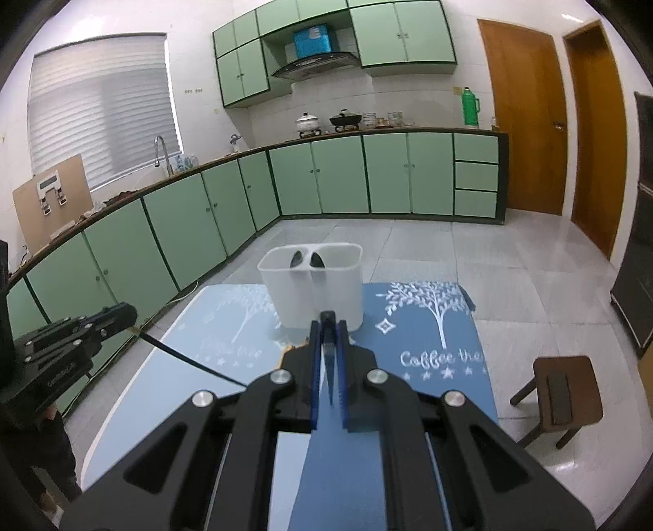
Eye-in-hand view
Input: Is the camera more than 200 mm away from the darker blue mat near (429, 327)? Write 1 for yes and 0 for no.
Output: 1
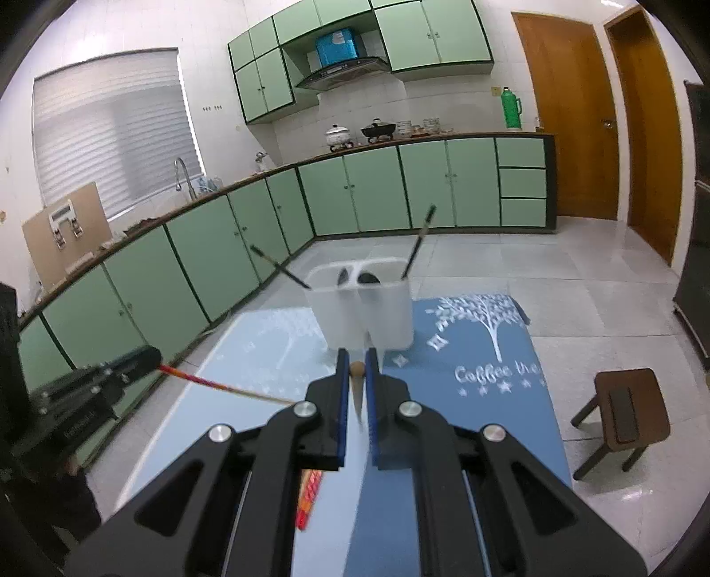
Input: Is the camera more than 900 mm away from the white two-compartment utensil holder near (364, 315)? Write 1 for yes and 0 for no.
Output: 0
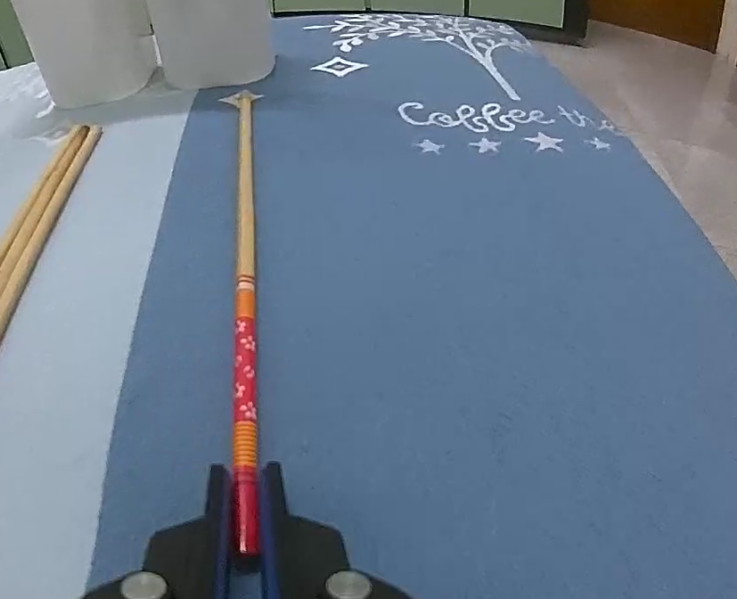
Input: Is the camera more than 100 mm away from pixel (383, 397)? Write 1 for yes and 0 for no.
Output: 1
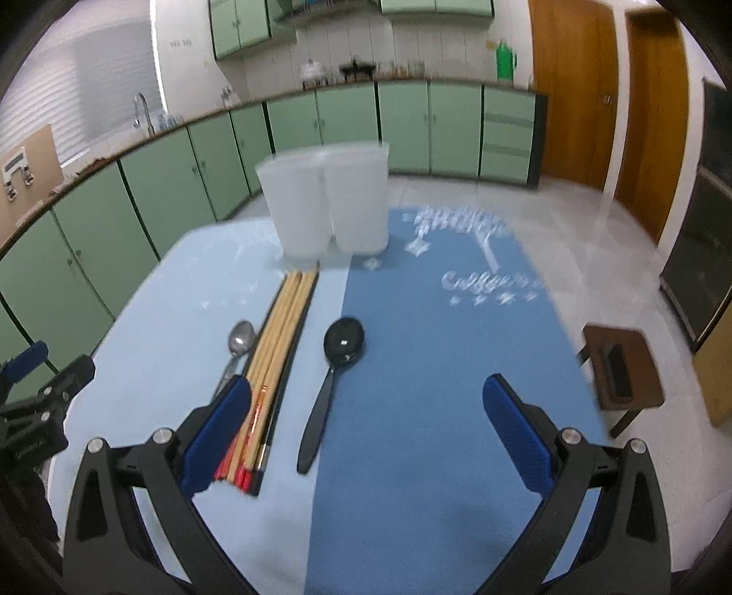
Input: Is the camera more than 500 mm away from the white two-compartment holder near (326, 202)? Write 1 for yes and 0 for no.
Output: 0
